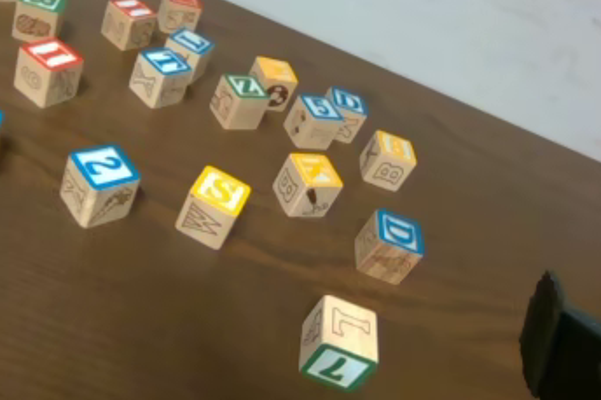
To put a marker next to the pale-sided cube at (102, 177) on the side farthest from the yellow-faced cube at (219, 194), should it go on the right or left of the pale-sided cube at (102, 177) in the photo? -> left
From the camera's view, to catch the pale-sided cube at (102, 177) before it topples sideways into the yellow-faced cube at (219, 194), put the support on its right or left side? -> right
